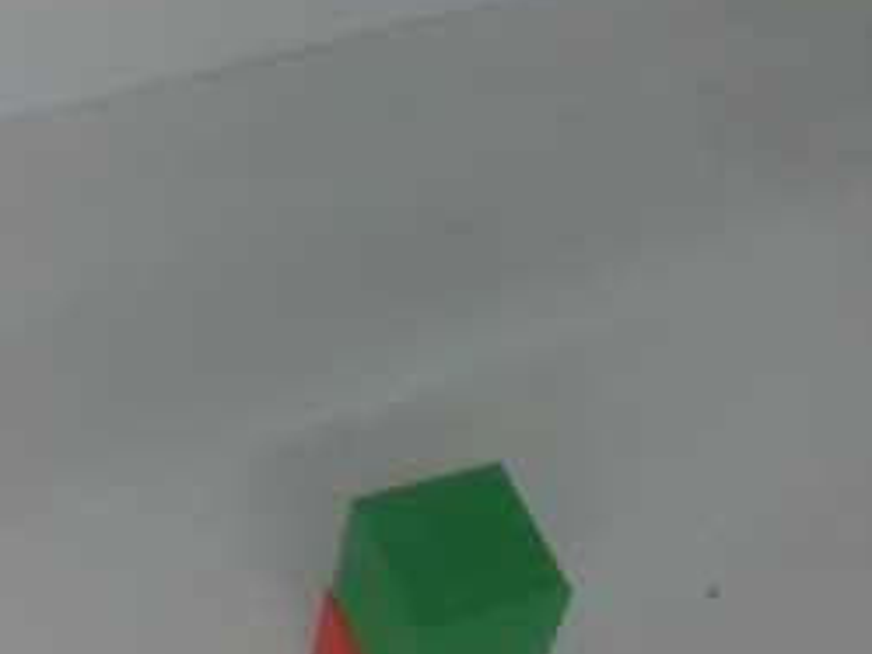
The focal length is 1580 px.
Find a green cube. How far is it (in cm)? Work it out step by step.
Location: (446, 575)
Edge pixels: (346, 621), (551, 559)
Size in pixels = √((551 − 346)² + (621 − 559)²) = 214 px
Real size ≈ 6.6 cm
Distance = focal length × real size ÷ size in pixels = 1580 × 6.6 ÷ 214 = 48.7 cm
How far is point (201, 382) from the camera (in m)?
0.635
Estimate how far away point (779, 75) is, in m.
0.836
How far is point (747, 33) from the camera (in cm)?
86.1
